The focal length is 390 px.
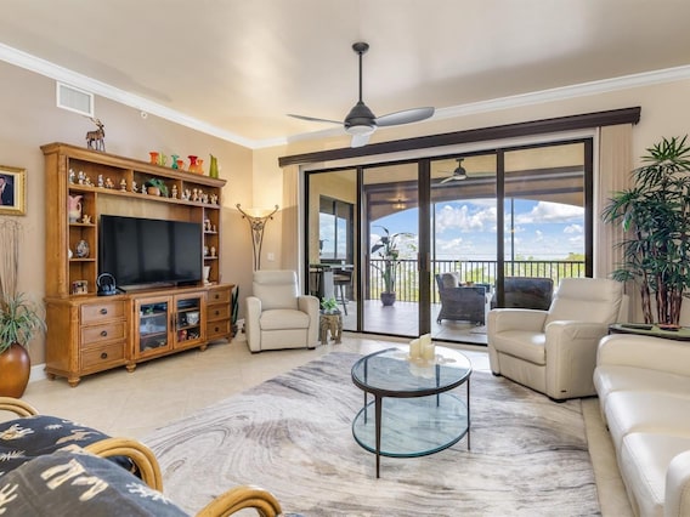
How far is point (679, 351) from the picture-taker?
7.41 feet

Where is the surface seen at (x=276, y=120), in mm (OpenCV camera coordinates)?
(-897, -1796, 5091)

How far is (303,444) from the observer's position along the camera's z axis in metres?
2.32

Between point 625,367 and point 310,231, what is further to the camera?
point 310,231

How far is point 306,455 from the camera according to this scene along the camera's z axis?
2195 millimetres

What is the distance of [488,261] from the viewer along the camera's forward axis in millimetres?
4761

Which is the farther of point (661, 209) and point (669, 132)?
point (669, 132)

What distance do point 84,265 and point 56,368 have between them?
992 millimetres

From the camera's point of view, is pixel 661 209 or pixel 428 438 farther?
pixel 661 209

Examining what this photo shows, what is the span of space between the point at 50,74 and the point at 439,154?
4154 mm

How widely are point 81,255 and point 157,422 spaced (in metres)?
2.04

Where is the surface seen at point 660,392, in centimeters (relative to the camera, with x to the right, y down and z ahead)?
(153, 65, 193)

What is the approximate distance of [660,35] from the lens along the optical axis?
10.5 feet

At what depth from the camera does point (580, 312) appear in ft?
11.3

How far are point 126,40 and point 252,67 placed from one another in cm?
103

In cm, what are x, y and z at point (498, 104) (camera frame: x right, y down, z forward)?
(175, -176, 450)

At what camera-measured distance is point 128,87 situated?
4092mm

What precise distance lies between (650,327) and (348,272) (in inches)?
139

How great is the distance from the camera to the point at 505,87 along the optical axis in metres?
4.16

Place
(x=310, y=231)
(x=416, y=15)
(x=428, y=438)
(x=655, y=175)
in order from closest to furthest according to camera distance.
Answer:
(x=428, y=438) → (x=416, y=15) → (x=655, y=175) → (x=310, y=231)

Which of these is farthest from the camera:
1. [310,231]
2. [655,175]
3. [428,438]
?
[310,231]

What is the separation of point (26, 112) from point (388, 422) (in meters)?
3.99

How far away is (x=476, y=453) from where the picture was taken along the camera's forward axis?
2.21 m
